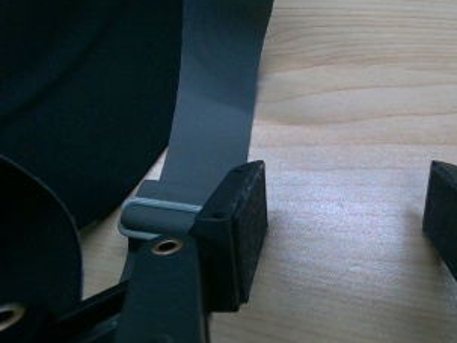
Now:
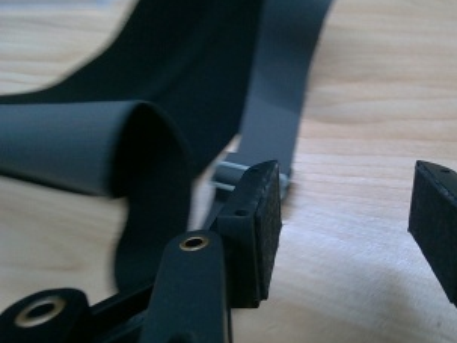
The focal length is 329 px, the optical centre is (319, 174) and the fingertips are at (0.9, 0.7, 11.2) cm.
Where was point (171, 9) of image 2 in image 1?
out of view
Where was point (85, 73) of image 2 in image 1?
out of view
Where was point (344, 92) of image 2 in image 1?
[309, 80]
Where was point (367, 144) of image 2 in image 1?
[343, 153]
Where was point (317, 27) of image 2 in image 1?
out of view
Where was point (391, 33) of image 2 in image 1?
out of view
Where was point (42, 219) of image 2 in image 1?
out of view
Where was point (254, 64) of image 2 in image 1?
[183, 43]
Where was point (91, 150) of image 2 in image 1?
out of view
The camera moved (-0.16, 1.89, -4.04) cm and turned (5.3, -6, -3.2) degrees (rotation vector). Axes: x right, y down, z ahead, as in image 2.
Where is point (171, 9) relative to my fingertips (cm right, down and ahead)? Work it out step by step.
In image 1: out of view, so can't triangulate
Depth by eye ≈ 23.4 cm
Right of the camera = (x - centre x) × depth / focal length = (171 - 319) × 23.4 / 329 = -10.5 cm
Down from the camera = (y - centre y) × depth / focal length = (9 - 174) × 23.4 / 329 = -11.7 cm
From the fingertips = (right, down, depth) - fingertips = (-10.5, -11.7, 23.4) - (0.9, 0.7, 11.2) = (-11.4, -12.4, 12.2) cm
Would the fingertips close on that exact spot? no
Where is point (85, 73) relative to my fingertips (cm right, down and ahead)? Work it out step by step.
In image 1: out of view, so can't triangulate
Depth by eye ≈ 20.9 cm
Right of the camera ≈ -15.0 cm
Down from the camera ≈ -6.5 cm
From the fingertips = (right, down, depth) - fingertips = (-15.0, -6.5, 20.9) - (0.9, 0.7, 11.2) = (-15.9, -7.2, 9.7) cm
Would the fingertips close on that exact spot? no
